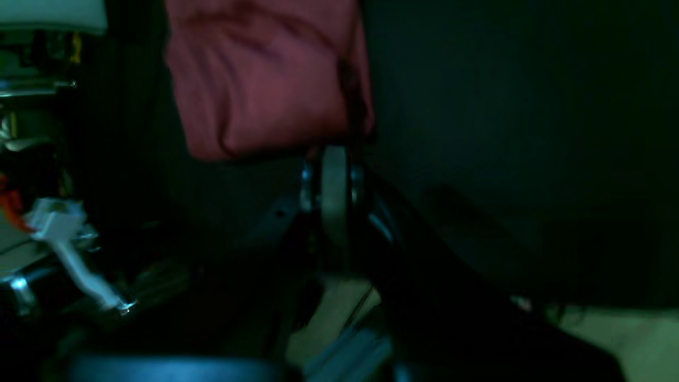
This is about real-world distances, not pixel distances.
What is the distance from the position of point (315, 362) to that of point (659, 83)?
293 millimetres

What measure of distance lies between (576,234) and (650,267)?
0.030 metres

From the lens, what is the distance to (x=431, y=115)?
180 mm

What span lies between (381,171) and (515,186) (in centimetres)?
8.4

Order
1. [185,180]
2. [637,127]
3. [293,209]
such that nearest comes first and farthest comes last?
[293,209], [637,127], [185,180]

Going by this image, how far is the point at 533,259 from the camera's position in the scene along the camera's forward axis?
16.0 centimetres

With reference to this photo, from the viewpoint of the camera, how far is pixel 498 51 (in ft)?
0.500

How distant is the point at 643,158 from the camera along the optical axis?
126 millimetres

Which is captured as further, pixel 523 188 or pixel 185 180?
pixel 185 180

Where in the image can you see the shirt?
(265,79)

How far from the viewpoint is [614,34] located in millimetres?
125

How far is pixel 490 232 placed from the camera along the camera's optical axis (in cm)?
17.1

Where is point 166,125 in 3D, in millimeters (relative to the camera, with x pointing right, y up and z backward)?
(-243, 92, -405)

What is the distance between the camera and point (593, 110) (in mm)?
134

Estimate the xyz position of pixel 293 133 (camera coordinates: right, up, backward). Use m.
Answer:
(-0.037, 0.046, -0.231)

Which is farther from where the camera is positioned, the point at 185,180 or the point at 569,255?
the point at 185,180

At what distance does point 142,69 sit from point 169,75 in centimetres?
8.7

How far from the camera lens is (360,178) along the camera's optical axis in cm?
9.1
